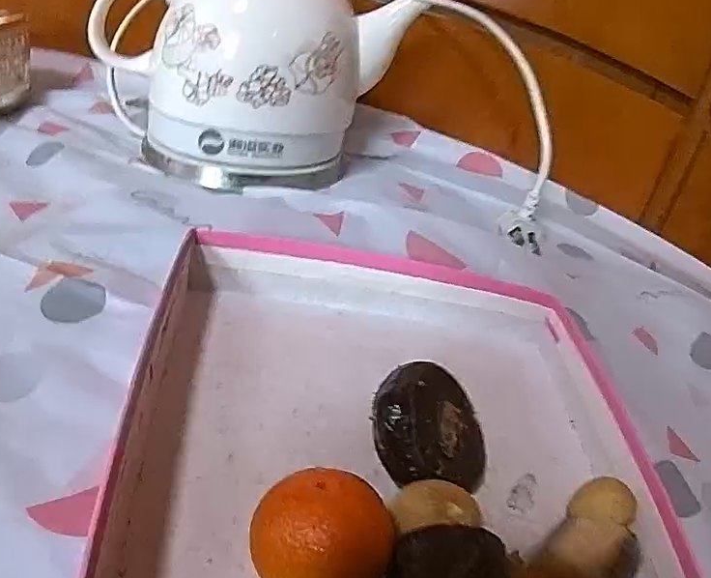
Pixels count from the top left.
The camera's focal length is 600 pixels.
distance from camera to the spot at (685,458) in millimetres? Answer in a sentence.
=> The camera depth at the spot at (685,458) is 277 millimeters.
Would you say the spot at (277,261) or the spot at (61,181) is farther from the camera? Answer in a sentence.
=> Ranking the spot at (277,261) and the spot at (61,181) by depth, the farther comes out as the spot at (61,181).
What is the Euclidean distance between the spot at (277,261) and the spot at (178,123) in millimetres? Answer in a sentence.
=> The spot at (178,123) lies at a distance from the spot at (277,261) of about 174 millimeters.
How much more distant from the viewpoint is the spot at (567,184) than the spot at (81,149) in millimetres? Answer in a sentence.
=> From the viewpoint, the spot at (567,184) is farther than the spot at (81,149) by approximately 119 millimeters.
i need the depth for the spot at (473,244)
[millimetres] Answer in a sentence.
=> The z-distance from the camera to the spot at (473,244) is 359 millimeters.
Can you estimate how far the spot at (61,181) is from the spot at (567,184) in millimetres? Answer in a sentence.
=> The distance from the spot at (567,184) to the spot at (61,181) is 420 millimeters.
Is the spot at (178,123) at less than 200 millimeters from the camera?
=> No.
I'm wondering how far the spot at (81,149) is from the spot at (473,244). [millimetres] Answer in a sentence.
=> The real-world distance between the spot at (473,244) and the spot at (81,149) is approximately 287 millimeters.
